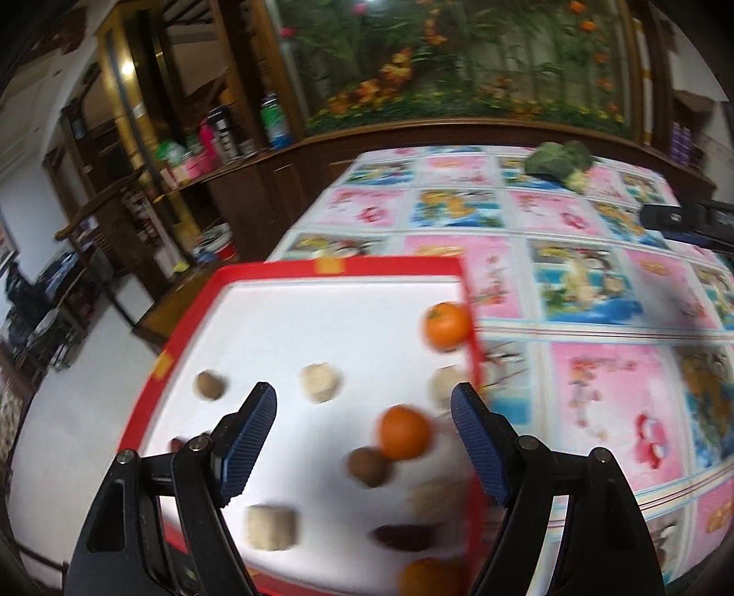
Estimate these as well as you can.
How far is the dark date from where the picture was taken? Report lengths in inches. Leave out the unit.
4
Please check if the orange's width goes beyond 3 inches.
No.
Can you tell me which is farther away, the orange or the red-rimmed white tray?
red-rimmed white tray
